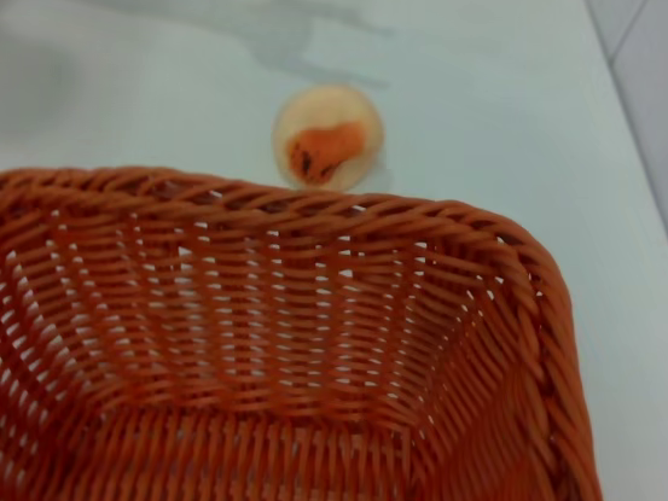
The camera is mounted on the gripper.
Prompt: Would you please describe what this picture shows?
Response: An empty-looking reddish-orange woven basket sits on a pale surface, with a small round cream-coloured object bearing an orange and dark patch just behind it.

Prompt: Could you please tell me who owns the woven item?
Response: I'm sorry, but I can't tell who owns it from the photo.

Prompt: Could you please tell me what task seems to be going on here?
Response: Possibly placing an item in a container

Prompt: What's the camera's distance to the orange basket @ (263,374)? A rough figure will do.
Response: Approximately 31 centimeters.

